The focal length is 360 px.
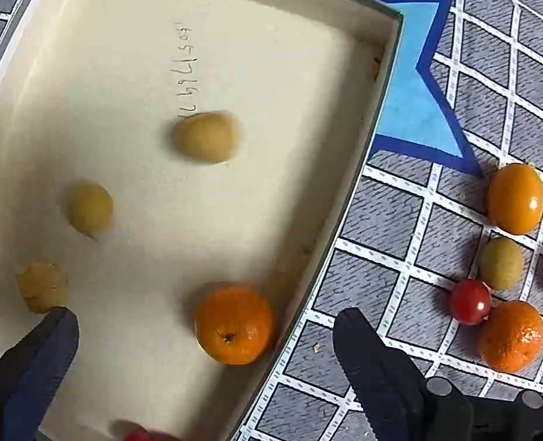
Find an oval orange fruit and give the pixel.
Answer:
(516,197)

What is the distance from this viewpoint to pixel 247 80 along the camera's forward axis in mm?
183

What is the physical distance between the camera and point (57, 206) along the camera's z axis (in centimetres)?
18.6

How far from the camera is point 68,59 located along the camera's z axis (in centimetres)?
18.1

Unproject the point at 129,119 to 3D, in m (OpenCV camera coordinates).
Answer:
(-0.079, -0.058, 0.184)

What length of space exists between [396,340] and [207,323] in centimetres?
11.1

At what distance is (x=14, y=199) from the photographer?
0.186 meters

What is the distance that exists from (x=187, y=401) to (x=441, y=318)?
158mm

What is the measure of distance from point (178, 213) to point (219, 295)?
0.050 meters

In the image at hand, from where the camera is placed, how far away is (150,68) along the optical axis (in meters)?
0.182

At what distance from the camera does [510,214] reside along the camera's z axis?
0.167m

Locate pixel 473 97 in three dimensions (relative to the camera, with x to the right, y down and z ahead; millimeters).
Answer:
(131, -72, 188)

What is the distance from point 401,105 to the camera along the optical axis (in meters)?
0.189

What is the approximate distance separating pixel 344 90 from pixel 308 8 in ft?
0.166

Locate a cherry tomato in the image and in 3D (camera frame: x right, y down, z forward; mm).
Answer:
(470, 302), at (115, 47, 176)

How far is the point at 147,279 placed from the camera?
18.8 cm
